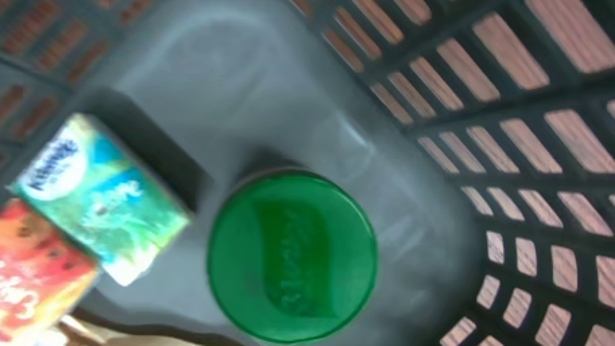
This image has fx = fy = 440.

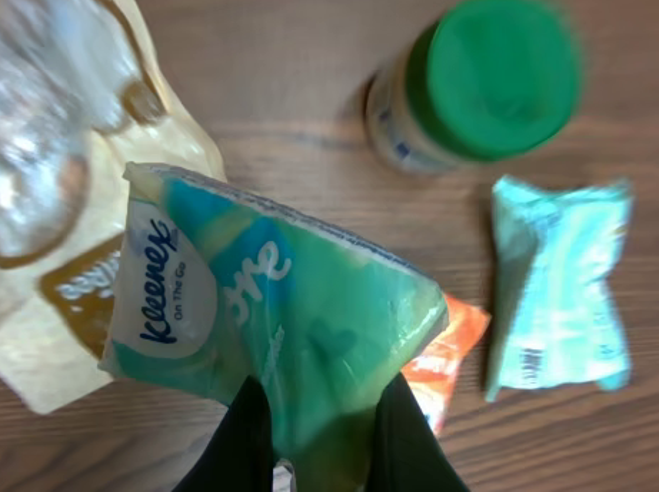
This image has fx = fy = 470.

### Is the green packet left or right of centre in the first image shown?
Left.

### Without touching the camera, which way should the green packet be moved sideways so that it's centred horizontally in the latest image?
Left.

